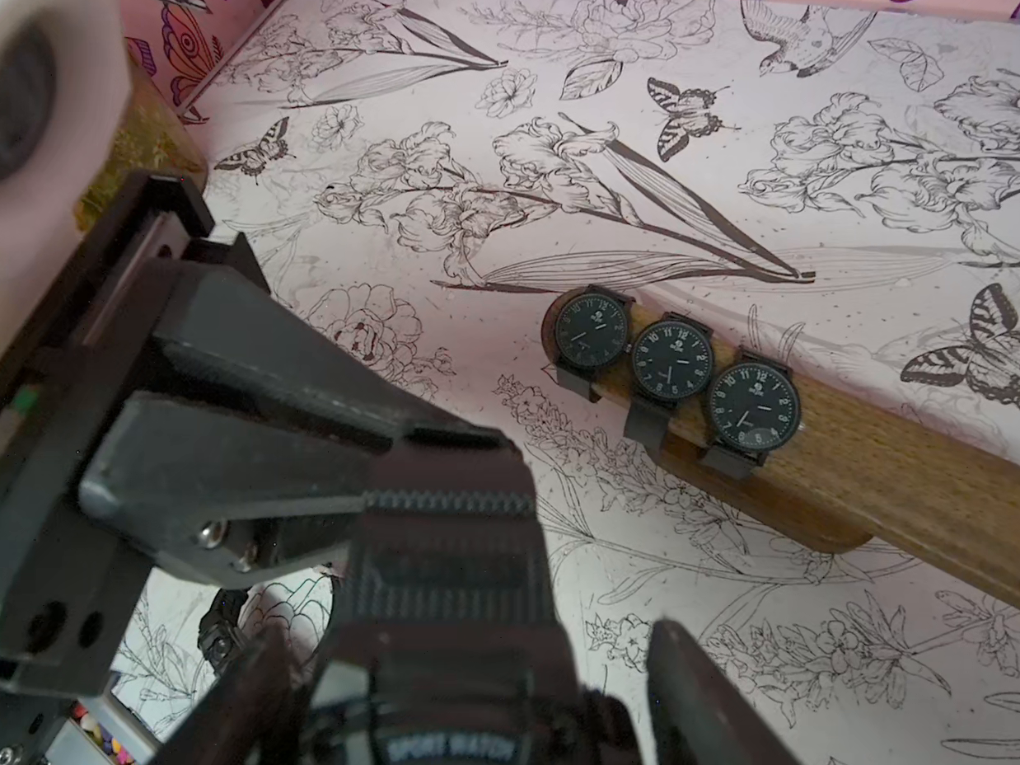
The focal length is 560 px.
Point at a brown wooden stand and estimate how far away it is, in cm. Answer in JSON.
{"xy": [865, 476], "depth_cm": 24.4}
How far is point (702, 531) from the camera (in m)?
0.324
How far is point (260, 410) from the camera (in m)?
0.122
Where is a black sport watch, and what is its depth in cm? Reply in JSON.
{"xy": [750, 403], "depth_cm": 26.1}
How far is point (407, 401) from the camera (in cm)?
11.4
